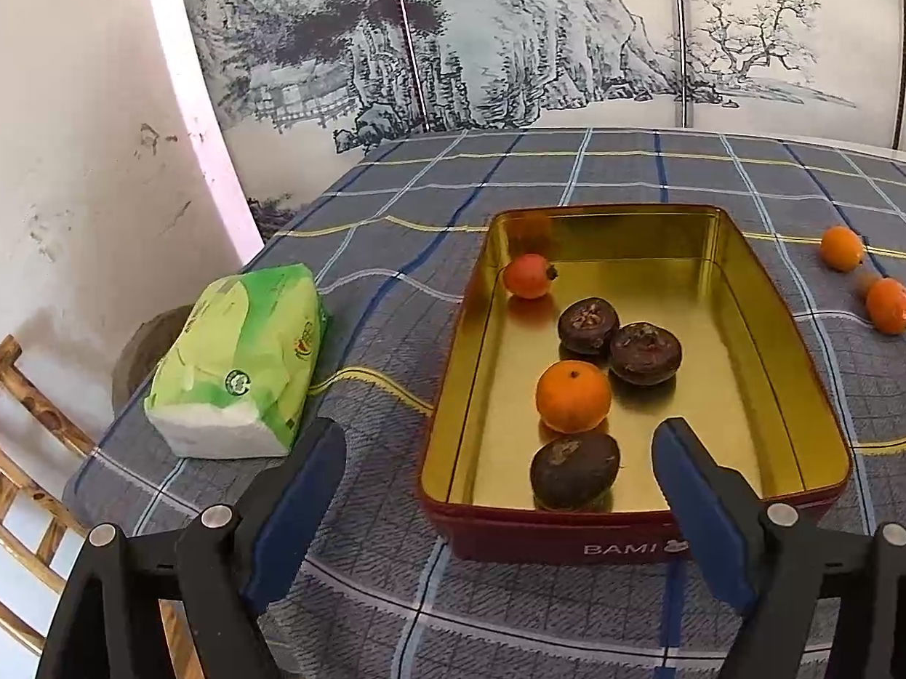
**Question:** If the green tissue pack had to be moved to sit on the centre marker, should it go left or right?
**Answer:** right

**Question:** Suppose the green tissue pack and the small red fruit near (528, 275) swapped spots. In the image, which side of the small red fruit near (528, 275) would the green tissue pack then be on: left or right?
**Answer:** right

